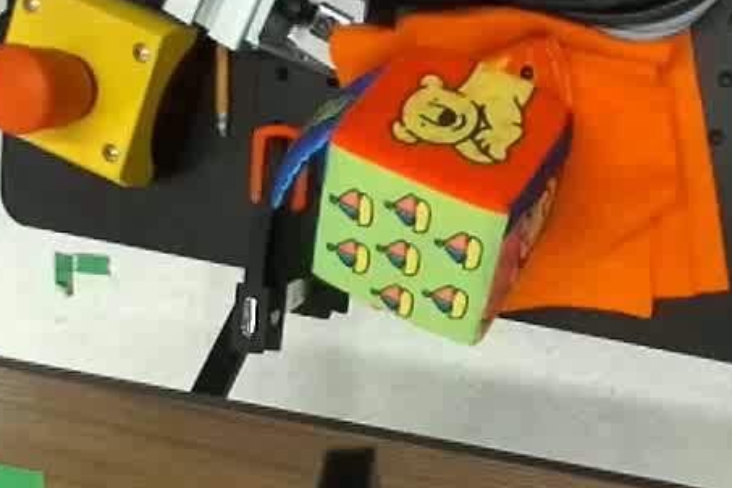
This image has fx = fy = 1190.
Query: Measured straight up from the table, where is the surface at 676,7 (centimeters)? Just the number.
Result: 1.9
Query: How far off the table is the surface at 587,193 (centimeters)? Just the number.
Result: 1.6
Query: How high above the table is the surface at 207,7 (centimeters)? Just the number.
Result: 2.7
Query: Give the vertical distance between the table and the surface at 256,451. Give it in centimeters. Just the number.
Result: 0.0
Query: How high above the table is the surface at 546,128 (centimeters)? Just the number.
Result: 6.1
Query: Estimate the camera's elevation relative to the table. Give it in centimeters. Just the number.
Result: 55.3
